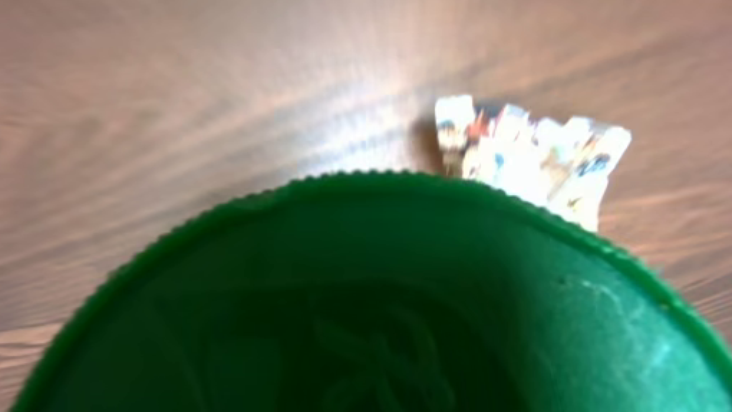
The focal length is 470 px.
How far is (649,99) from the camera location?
1.184 feet

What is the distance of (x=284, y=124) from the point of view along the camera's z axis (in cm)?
31.7

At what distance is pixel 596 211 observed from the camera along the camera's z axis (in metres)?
0.345

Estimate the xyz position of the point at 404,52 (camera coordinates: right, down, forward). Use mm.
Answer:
(27, -108, 330)

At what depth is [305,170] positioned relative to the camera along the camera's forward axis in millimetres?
319

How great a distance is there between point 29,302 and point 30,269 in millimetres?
21

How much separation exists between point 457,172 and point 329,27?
133 mm

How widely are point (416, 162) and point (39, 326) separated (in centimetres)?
26.8

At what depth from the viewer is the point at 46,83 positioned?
29.3 centimetres

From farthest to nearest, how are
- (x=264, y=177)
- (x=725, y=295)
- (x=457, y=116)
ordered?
(x=725, y=295), (x=264, y=177), (x=457, y=116)

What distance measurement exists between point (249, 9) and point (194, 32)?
0.128ft

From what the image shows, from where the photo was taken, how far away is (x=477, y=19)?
33.9 centimetres

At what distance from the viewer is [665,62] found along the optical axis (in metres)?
0.363

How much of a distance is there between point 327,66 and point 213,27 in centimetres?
7.9

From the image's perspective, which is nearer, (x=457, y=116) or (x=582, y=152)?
(x=457, y=116)

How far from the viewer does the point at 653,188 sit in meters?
0.361

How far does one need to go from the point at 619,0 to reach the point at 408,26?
16.9 cm

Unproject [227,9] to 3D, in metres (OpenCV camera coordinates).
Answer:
(-0.092, -0.130, 0.311)

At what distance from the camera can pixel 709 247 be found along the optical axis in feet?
1.213

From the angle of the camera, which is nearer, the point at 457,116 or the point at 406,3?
the point at 457,116

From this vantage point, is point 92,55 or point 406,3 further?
point 406,3

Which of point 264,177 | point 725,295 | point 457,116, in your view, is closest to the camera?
point 457,116

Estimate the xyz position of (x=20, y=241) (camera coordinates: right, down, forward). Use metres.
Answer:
(-0.216, 0.023, 0.290)
